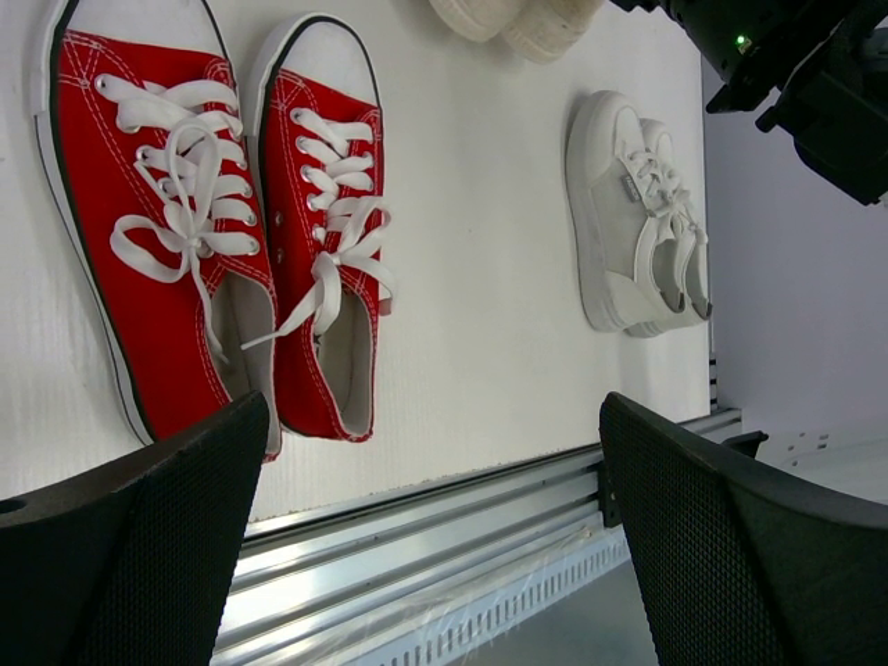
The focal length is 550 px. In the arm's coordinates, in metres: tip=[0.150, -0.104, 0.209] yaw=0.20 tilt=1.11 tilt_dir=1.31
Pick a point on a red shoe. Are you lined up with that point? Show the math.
Red shoe: pixel (140, 128)
Spot straight below the gripper: (223, 386)
Offset right in the picture: about -0.040 m
Offset up in the picture: about 0.115 m
Picture right, in the arm's axes = (cos(yaw), sin(yaw)) = (cos(0.20), sin(0.20)) = (0.980, 0.199)
Picture up, in the arm's axes = (-sin(yaw), cos(yaw)) = (-0.199, 0.980)
Move = offset right * picture right + offset up * picture up = -0.040 * (0.980, 0.199) + 0.115 * (-0.199, 0.980) = (-0.062, 0.105) m
New position = tip + move = (0.150, -0.104) + (-0.062, 0.105) = (0.088, 0.001) m
Length of the move = sqrt((-0.062)^2 + 0.105^2) = 0.122 m
Lined up (within 0.02 m)? 0.122 >= 0.02, so no
